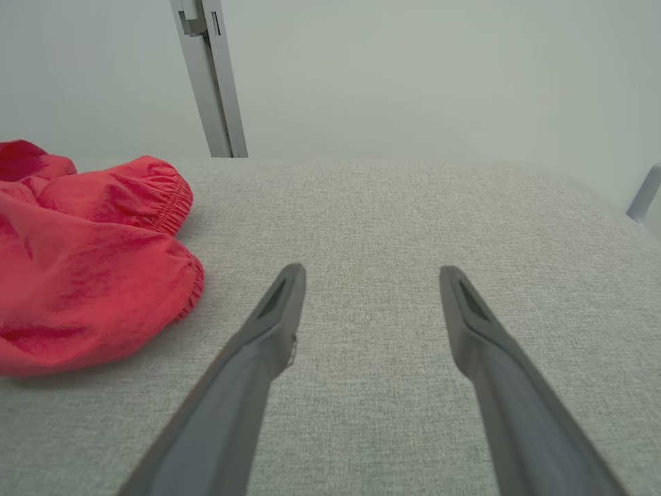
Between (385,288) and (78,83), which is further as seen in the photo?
(78,83)

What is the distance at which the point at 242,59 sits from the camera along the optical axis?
2.026 feet

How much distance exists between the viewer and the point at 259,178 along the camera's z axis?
14.36 inches

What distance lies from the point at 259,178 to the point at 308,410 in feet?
0.842

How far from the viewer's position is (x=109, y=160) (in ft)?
1.453

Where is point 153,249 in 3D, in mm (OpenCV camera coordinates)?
(-93, 1, 186)

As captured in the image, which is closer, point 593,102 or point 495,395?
point 495,395

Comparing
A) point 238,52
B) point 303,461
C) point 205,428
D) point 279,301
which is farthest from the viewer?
point 238,52

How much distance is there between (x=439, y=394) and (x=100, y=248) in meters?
0.184

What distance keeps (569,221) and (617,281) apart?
0.081 meters

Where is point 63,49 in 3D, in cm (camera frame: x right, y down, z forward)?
(-47.4, -35.3, 61.5)

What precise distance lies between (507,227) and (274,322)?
26.4cm

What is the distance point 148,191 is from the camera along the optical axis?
9.59 inches

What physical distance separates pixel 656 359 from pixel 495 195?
0.642ft

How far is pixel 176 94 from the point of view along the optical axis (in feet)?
2.158

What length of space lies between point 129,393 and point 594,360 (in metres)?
0.255

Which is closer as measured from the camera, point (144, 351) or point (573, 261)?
point (144, 351)

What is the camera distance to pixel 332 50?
0.600 m

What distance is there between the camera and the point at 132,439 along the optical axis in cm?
16.3

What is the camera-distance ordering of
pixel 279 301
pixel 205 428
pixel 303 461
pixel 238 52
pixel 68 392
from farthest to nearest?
1. pixel 238 52
2. pixel 68 392
3. pixel 303 461
4. pixel 279 301
5. pixel 205 428

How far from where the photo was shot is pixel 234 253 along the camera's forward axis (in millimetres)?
259

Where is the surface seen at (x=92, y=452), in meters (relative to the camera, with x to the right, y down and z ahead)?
(-0.109, 0.094, 0.160)

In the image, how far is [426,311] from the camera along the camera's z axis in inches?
8.34
